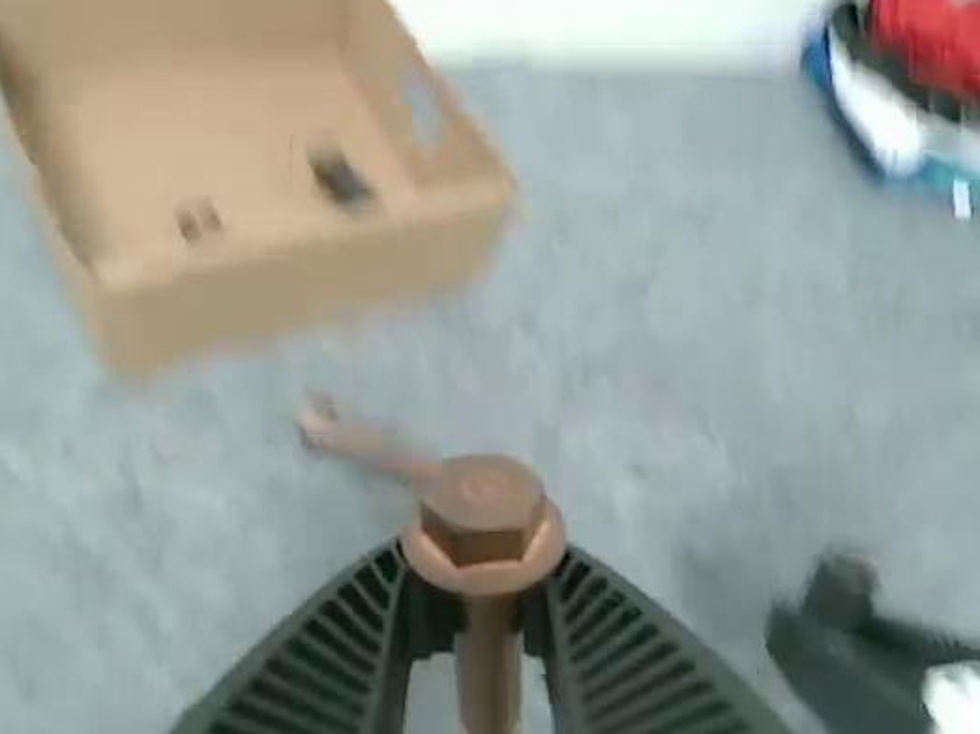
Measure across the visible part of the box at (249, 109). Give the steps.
Actual span ≈ 19.8 cm
Endpoints: (33, 169), (427, 61)
Span in pixels = √((427 - 33)² + (169 - 61)²) = 409 px
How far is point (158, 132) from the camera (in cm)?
43.7
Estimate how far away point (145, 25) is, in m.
0.43
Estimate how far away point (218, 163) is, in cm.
43.8
